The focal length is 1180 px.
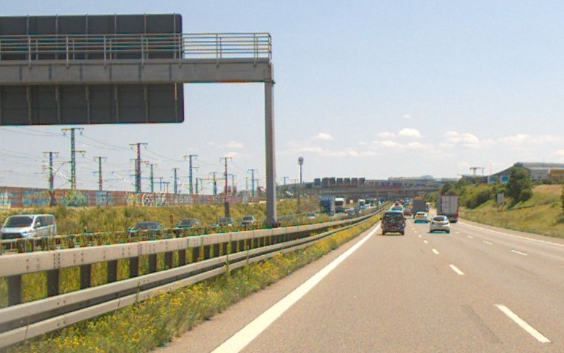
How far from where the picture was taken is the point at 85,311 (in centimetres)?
1278

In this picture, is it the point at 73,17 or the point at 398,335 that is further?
the point at 73,17

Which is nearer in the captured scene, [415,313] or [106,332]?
[106,332]

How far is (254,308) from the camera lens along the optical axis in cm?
2022

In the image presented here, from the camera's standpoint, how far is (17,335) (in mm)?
10304

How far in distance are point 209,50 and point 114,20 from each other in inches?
180

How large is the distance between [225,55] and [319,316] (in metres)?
31.3

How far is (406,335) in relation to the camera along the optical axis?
1571 centimetres

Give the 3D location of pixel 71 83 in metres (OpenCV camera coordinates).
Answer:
(-8.41, -3.55, 48.79)

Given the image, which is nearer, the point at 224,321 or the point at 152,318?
the point at 152,318

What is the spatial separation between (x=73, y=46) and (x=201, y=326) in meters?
33.4

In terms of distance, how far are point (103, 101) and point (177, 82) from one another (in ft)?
11.6

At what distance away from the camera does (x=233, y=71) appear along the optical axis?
48.2m

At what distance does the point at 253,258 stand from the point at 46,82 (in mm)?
23256

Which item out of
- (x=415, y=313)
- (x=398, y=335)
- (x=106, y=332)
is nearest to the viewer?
(x=106, y=332)

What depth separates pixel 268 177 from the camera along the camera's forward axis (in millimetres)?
47756

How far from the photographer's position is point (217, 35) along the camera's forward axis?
4812 centimetres

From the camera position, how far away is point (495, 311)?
64.4ft

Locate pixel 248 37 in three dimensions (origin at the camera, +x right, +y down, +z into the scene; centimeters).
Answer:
(-133, -531, 4811)

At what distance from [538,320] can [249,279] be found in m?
8.20

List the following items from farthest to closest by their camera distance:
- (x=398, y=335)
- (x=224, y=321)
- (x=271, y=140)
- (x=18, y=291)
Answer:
(x=271, y=140) → (x=224, y=321) → (x=398, y=335) → (x=18, y=291)

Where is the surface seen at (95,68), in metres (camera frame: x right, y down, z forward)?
(-7.43, -4.14, 48.73)

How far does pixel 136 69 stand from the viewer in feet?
159
